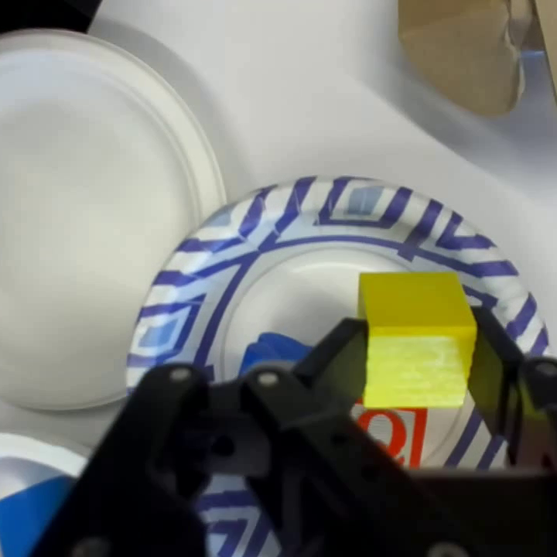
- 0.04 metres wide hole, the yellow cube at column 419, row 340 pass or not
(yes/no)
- Yes.
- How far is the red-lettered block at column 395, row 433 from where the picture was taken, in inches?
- About 3.8 inches.
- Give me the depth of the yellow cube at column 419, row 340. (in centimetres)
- About 15.2 centimetres.
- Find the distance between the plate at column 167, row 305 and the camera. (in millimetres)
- About 202 millimetres.
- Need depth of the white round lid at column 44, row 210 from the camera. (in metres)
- About 0.242 metres.
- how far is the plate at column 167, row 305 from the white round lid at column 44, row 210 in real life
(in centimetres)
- About 8.4 centimetres.
